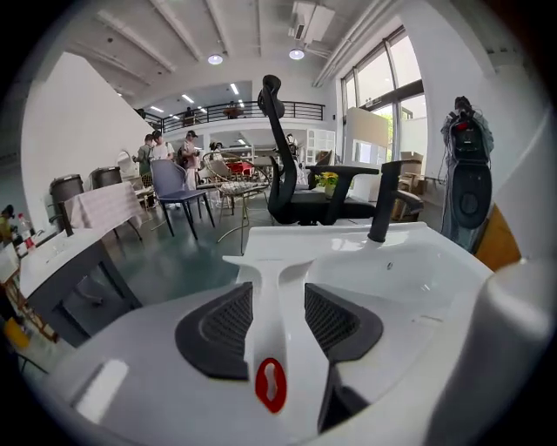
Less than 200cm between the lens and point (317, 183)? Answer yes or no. Yes.
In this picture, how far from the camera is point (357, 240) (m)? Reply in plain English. The range from the camera to point (357, 240) is 0.277m.
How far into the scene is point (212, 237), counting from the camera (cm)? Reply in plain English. In camera coordinates, point (212, 237) has a depth of 123.8cm.
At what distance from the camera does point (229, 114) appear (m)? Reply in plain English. Relative to the camera, point (229, 114) sits at a depth of 4.684m.
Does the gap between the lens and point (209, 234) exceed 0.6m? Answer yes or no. Yes.
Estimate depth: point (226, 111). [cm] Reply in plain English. Relative to the camera, point (226, 111) sits at a depth of 460.3cm.
